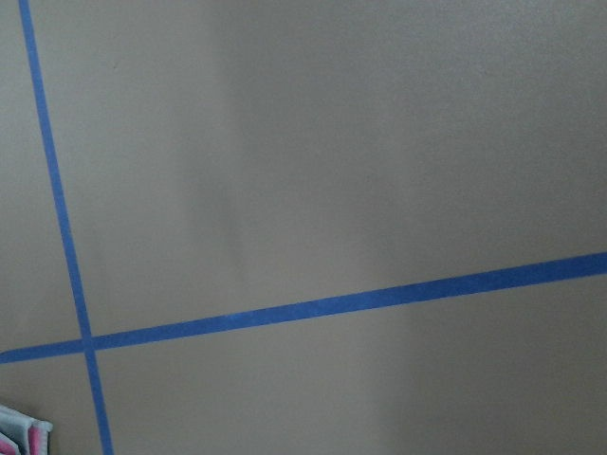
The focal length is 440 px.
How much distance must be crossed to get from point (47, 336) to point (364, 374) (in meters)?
0.247

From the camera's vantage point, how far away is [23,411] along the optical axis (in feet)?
1.136

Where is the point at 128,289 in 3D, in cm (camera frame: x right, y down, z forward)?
(-12.3, 4.5, 30.7)

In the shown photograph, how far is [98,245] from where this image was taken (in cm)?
31.6

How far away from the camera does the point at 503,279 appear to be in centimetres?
22.3

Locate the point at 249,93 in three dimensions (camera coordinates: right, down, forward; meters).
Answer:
(-0.033, -0.082, 0.270)

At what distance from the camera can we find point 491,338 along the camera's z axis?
0.226 metres

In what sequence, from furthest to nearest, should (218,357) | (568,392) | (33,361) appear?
(33,361)
(218,357)
(568,392)

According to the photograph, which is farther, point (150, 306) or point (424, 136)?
point (150, 306)

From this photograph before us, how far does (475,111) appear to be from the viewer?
22.6 centimetres

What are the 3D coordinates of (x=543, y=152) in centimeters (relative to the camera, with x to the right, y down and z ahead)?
(11.8, -3.6, 21.5)

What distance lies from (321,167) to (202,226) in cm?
8.8

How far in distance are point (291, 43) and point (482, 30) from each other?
4.15 inches

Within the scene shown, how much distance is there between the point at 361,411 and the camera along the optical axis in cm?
25.1

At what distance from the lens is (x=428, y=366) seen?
0.779ft

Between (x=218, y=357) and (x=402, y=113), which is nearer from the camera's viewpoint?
(x=402, y=113)

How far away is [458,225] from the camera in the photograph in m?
0.230

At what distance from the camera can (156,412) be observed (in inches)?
11.83

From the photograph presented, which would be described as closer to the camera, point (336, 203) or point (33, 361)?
point (336, 203)

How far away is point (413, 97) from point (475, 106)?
0.032m

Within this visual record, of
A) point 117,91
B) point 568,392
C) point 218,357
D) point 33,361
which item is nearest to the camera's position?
point 568,392

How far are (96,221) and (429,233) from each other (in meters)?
0.232

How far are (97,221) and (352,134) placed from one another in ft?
0.641
